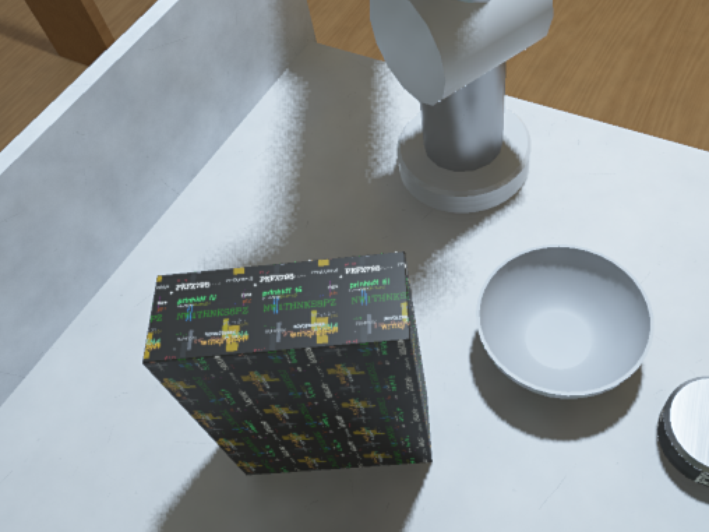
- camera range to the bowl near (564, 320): 0.644 m
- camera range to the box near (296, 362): 0.428 m
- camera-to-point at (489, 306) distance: 0.634 m
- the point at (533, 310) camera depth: 0.653 m
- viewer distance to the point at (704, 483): 0.543 m
